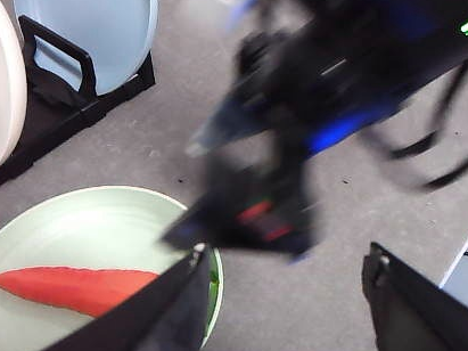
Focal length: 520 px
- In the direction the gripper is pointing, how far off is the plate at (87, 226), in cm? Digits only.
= 29.0
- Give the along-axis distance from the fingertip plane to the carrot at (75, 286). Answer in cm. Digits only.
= 22.1
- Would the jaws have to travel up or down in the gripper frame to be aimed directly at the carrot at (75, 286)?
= down
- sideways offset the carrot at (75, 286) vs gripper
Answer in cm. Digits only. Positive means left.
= +16.2
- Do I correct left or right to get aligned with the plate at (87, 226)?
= left
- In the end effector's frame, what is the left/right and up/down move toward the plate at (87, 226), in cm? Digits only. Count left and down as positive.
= [+17.7, +14.5]
